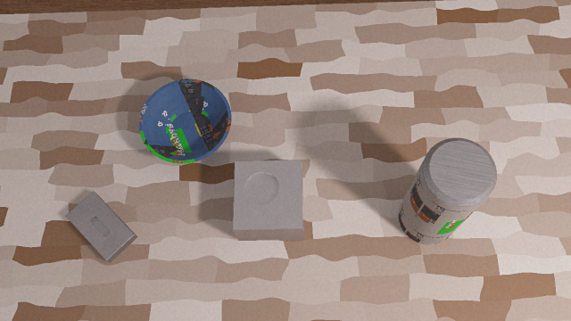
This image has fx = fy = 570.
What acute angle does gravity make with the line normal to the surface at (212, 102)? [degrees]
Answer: 53 degrees
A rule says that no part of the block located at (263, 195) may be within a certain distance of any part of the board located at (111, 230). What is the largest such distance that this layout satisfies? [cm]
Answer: 10 cm
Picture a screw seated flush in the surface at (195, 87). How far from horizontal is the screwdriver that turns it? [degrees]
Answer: 35 degrees
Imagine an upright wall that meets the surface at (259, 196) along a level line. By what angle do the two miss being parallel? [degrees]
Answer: 90 degrees
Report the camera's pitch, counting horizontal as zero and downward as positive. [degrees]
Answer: 69 degrees
